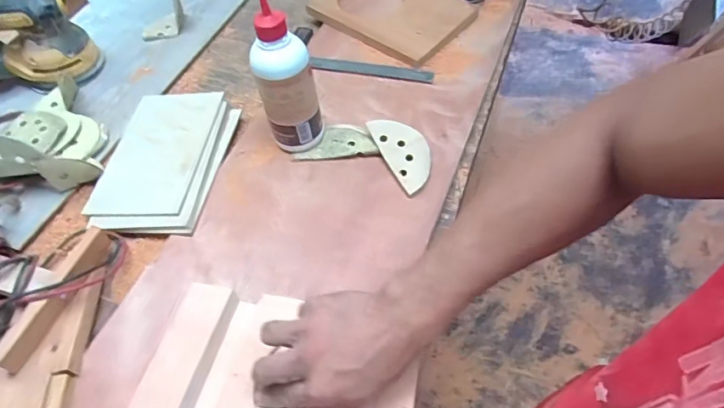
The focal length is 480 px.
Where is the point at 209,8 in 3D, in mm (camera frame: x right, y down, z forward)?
(-291, -372, 911)

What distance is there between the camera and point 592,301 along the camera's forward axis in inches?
55.67

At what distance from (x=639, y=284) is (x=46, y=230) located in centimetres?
148.0

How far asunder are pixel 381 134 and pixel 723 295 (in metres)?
0.449

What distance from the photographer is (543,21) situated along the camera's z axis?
2.323m

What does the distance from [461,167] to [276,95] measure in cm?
26.1

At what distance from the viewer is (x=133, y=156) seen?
0.661 m

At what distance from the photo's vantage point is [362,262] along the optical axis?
56.6cm

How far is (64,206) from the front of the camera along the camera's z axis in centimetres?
65.1

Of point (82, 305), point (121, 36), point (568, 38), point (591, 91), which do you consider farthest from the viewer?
point (568, 38)

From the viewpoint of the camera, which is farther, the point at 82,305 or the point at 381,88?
the point at 381,88

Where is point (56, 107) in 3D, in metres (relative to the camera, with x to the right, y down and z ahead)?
(-0.471, -0.149, 0.736)

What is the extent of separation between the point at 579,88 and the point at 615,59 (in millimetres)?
271

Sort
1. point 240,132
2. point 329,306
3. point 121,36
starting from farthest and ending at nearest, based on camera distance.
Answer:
point 121,36
point 240,132
point 329,306

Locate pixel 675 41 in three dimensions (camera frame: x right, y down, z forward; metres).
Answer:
(1.361, -0.707, 2.074)

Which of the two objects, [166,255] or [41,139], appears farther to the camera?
[41,139]

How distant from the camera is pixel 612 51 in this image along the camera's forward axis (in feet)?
6.767

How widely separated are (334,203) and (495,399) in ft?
2.979

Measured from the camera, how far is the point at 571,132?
1.180ft

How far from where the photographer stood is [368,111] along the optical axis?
68.9 centimetres

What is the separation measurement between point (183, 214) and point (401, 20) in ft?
1.552

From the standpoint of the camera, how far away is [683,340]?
267mm

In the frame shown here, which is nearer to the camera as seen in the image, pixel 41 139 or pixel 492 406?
pixel 41 139
